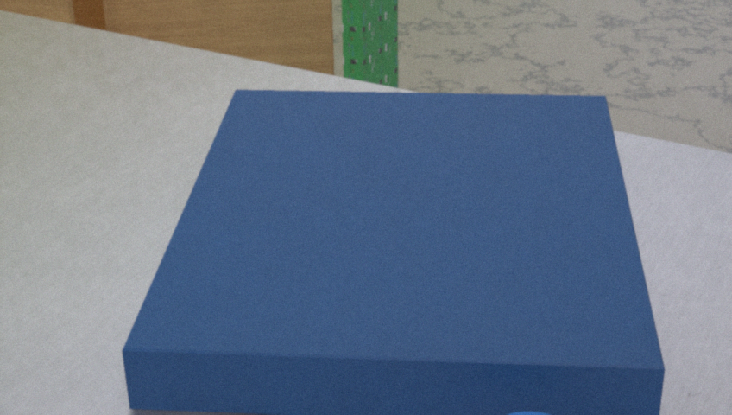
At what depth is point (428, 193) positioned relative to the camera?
57.3 cm

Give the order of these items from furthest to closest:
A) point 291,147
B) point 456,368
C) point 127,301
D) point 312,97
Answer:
point 312,97
point 291,147
point 127,301
point 456,368

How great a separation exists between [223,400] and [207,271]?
0.062 meters

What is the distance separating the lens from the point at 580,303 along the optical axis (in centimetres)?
49.0

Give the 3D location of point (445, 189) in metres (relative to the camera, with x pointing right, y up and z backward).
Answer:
(0.037, 0.008, -0.576)

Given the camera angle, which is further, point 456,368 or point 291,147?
point 291,147

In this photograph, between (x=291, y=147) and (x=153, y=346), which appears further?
(x=291, y=147)

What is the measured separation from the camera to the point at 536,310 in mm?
486

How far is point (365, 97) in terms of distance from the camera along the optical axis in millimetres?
670

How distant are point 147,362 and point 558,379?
154mm

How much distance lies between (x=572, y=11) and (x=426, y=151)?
110.21 inches

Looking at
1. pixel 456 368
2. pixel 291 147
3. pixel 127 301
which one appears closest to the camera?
pixel 456 368

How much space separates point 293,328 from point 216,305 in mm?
35

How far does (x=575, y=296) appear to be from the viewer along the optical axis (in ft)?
1.621

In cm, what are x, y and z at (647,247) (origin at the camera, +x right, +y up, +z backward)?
(13.2, -1.9, -58.3)

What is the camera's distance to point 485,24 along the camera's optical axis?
10.638 feet

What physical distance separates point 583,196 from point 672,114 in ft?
7.379

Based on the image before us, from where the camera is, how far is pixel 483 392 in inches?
18.27

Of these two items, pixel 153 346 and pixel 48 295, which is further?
pixel 48 295

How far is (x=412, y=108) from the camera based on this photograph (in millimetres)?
656

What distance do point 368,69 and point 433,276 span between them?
1.449m

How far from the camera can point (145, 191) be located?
641mm

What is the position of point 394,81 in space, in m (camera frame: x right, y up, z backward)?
(0.047, 0.204, -2.033)
